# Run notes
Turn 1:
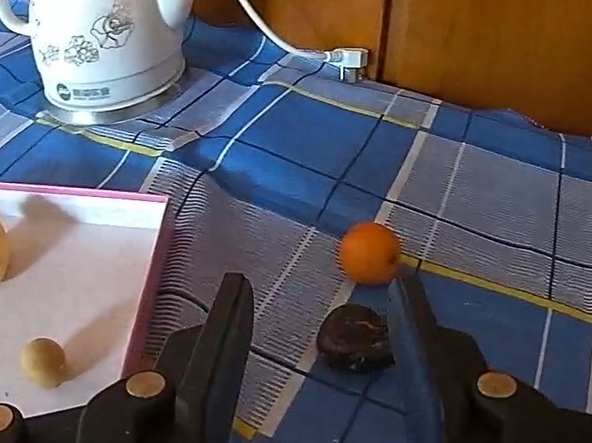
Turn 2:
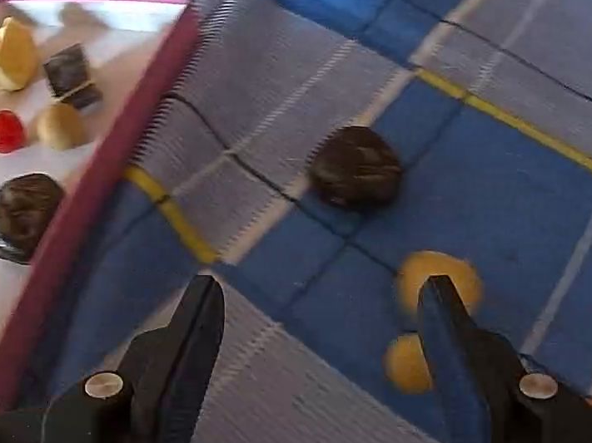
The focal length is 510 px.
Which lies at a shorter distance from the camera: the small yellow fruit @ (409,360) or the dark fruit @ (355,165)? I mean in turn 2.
It's the small yellow fruit.
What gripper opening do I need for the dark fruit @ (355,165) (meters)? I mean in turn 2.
I'd put it at 0.044 m.
